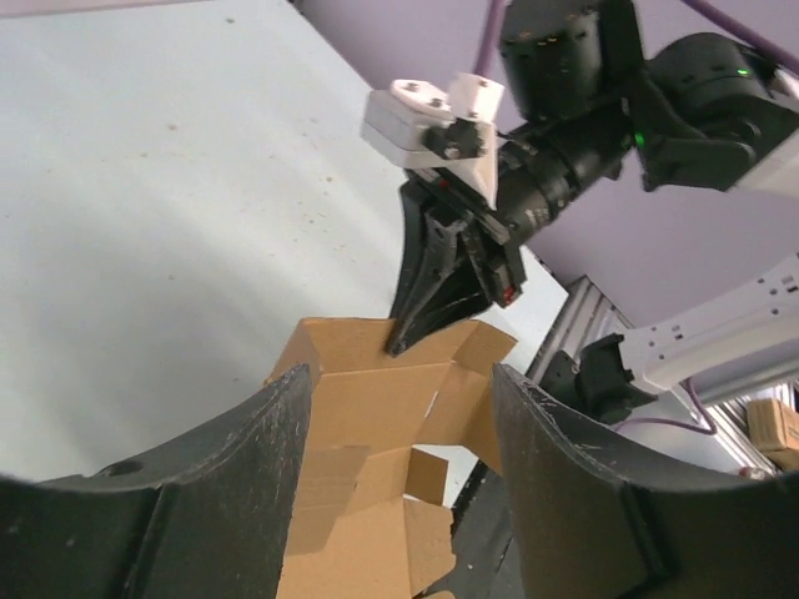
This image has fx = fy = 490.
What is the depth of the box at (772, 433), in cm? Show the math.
Real size: about 11.2 cm
Endpoints: (772, 399), (772, 459)
Apparent size = 459 - 399 = 60 px
Distance from the camera = focal length * real size / apparent size = 490 * 11.2 / 60 = 91.5 cm
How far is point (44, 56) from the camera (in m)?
0.532
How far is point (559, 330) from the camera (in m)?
0.771
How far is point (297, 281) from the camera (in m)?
0.560
